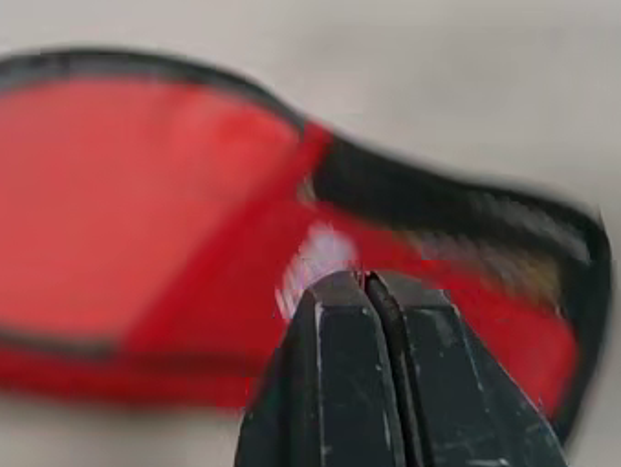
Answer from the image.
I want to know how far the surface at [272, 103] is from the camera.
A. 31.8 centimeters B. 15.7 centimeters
A
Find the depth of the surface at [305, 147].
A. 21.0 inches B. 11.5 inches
B
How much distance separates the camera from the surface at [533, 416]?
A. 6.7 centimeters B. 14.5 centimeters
A
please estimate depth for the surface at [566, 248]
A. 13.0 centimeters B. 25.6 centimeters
B
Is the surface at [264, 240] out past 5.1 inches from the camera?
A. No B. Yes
B
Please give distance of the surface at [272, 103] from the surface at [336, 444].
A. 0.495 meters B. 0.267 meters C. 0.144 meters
B
